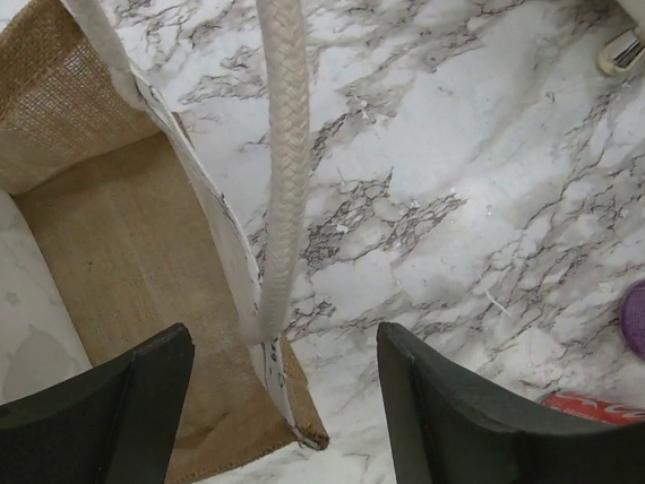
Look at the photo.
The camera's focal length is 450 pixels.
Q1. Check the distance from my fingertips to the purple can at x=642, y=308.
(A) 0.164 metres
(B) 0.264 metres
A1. B

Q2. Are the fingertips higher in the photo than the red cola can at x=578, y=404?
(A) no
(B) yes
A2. B

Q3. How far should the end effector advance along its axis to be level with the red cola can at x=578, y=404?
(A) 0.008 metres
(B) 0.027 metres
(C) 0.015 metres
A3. B

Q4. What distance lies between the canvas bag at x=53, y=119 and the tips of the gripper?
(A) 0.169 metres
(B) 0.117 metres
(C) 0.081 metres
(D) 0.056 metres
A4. A

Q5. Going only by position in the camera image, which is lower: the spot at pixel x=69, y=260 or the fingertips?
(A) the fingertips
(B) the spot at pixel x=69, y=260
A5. A

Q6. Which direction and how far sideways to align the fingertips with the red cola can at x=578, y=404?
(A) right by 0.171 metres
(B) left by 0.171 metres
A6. A

